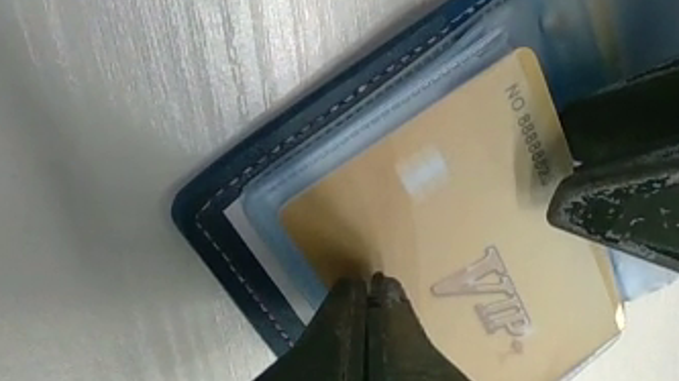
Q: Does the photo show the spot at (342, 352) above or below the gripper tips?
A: below
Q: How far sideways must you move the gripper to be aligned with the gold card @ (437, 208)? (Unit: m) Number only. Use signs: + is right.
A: +0.013
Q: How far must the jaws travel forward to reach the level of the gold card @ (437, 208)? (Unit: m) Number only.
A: 0.013
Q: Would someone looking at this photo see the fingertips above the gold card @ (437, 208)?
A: no
